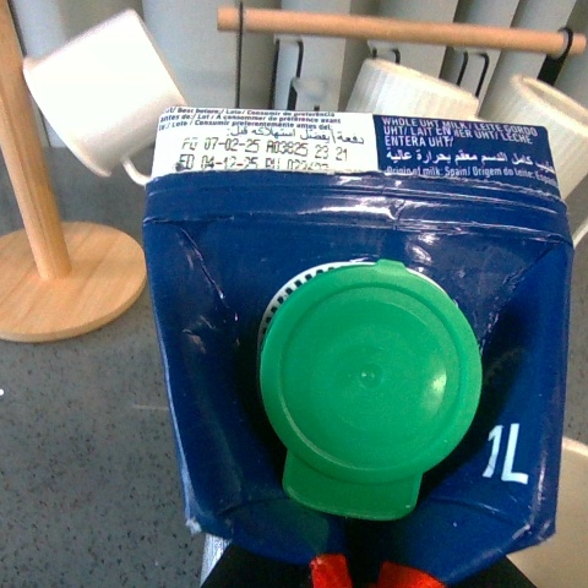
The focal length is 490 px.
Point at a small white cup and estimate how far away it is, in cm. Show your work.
Position in the image: (387, 88)
Edges: (355, 84), (473, 95)
Size in pixels = sqrt((473 - 355)^2 + (95 - 84)^2) = 119 px
Real size: about 7.1 cm
Depth = focal length * real size / size in pixels = 490 * 7.1 / 119 = 29.2 cm
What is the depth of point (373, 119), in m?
0.083
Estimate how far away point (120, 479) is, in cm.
24.7
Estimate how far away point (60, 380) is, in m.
0.292
